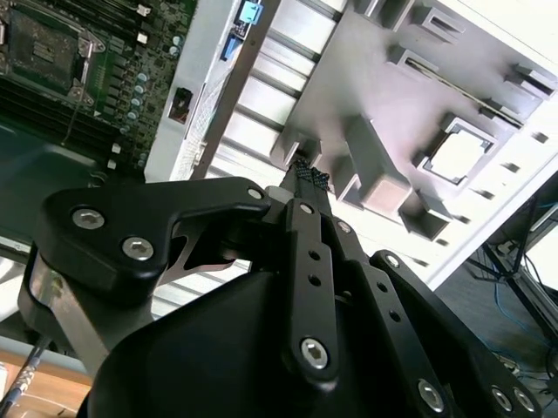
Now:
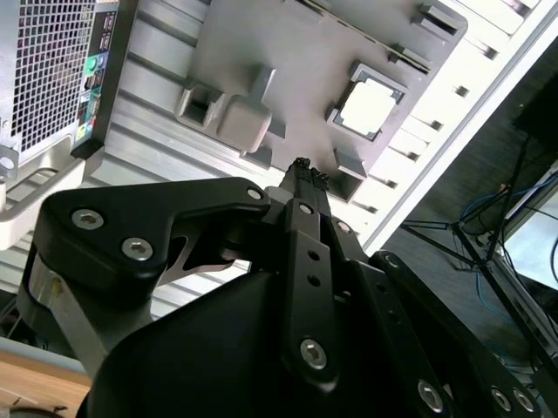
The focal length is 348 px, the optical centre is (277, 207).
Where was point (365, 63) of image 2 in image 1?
[459, 116]
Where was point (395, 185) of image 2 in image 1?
[468, 220]
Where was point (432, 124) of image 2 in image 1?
[509, 167]
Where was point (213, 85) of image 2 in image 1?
[310, 133]
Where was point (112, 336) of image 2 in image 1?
on the gripper
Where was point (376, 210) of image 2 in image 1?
[447, 243]
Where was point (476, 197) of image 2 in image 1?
hidden
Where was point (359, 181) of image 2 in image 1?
[445, 223]
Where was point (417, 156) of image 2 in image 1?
[492, 195]
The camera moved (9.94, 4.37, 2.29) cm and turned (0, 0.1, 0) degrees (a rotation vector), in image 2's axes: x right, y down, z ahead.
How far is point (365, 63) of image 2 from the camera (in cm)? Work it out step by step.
Same point in image 1: (459, 116)
Lens distortion: small
With the camera's turn undone = (459, 116) rotated by (0, -0.1, 0) degrees = (458, 116)
Shift in x = 458 - 365 = 93 px
Pixels from centre = 458 - 277 = 181 px
Depth = (focal length * move right - pixels from centre * move ahead) / shift = (348 * 9.94 - 181 * 2.29) / 93 = (3459.12 - 414.49) / 93 = 3044.63 / 93 = 32.7 cm
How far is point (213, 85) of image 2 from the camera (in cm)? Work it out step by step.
Same point in image 1: (310, 133)
Lens distortion: small
With the camera's turn undone = (310, 133) rotated by (0, -0.1, 0) degrees = (309, 133)
Shift in x = 309 - 213 = 96 px
Pixels from centre = 309 - 277 = 32 px
Depth = (focal length * move right - pixels from centre * move ahead) / shift = (348 * 9.94 - 32 * 2.29) / 96 = (3459.12 - 73.28) / 96 = 3385.84 / 96 = 35.3 cm
